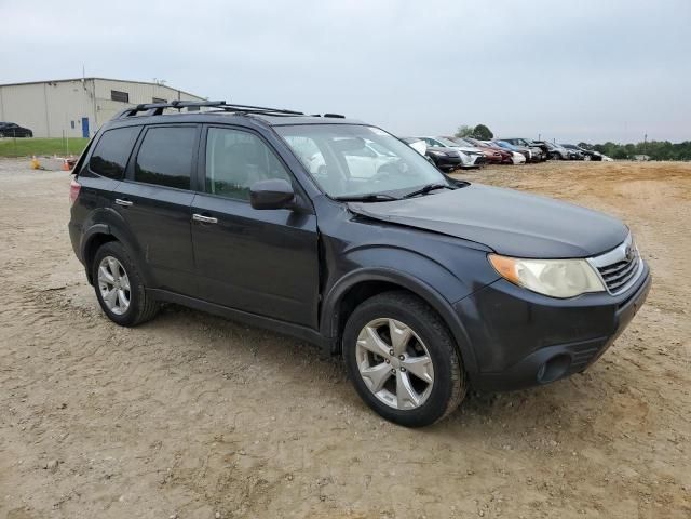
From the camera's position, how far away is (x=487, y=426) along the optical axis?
3.33 meters

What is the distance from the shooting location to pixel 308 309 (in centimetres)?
357

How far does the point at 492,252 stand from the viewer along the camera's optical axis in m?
2.86

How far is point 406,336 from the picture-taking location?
3.12 meters

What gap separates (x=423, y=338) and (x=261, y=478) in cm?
107

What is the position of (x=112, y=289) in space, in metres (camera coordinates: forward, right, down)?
(4.94, -1.97, 0.25)

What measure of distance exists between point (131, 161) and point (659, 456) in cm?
414

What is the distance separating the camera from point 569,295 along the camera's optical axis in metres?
2.82

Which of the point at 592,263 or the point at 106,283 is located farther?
the point at 106,283

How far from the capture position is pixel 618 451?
120 inches

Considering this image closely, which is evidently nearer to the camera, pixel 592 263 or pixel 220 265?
pixel 592 263

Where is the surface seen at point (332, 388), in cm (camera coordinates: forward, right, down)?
(379, -9, 84)

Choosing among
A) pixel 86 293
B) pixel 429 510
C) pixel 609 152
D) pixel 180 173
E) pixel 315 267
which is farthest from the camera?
pixel 609 152

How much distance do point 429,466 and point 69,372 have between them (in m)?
2.65

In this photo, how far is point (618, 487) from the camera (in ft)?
9.09

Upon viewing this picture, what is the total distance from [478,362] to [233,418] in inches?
58.9

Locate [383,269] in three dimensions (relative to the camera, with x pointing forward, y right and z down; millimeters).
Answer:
(3115, 205, 55)

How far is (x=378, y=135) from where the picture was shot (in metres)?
4.51

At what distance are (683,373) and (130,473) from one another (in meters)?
3.54

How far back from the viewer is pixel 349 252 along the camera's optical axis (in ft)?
10.8

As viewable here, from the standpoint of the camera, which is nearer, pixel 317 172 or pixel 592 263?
pixel 592 263

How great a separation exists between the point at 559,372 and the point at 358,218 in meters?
1.34

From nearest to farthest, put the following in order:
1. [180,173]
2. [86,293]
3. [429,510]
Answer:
[429,510] → [180,173] → [86,293]
